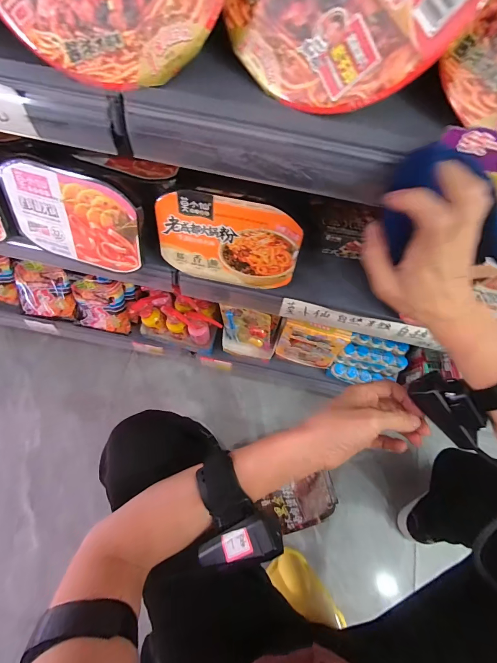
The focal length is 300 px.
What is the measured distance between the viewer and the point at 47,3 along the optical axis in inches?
8.52

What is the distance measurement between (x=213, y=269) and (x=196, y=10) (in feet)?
0.89

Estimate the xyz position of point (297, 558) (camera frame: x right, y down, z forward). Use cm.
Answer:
(10.3, 47.2, 63.4)

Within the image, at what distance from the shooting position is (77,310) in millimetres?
685

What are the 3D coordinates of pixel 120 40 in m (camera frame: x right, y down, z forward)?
(-0.094, -0.215, 0.225)

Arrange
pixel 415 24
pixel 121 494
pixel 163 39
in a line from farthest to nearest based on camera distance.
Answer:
1. pixel 121 494
2. pixel 163 39
3. pixel 415 24

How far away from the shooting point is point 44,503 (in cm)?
67.9

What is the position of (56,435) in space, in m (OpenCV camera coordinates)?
(-0.472, 0.255, 0.748)

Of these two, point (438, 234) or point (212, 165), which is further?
point (212, 165)

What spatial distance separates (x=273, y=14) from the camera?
22.3cm

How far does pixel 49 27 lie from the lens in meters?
0.22

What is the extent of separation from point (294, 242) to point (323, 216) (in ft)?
0.25

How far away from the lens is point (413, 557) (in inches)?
26.49

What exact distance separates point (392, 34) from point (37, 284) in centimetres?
72.7

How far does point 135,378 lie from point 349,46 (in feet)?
2.48

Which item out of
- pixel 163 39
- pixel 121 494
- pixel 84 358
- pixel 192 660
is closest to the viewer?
pixel 163 39

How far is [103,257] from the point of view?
0.44 meters

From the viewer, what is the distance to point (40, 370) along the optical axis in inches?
31.44

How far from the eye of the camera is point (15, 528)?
2.212 feet

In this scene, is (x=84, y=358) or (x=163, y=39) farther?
(x=84, y=358)

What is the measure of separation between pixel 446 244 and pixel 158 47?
0.25 meters

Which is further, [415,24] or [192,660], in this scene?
[192,660]

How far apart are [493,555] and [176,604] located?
1.379 ft
